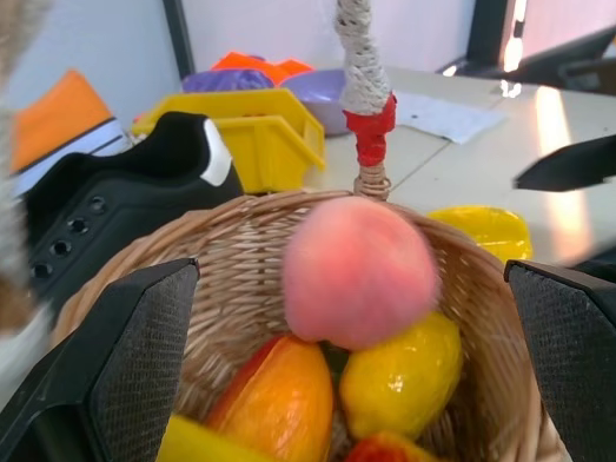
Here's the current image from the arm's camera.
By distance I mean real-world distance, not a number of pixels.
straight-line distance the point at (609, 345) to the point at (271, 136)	38 centimetres
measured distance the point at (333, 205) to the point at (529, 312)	13 centimetres
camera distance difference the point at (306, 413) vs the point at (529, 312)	10 centimetres
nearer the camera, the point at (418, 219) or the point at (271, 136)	The point at (418, 219)
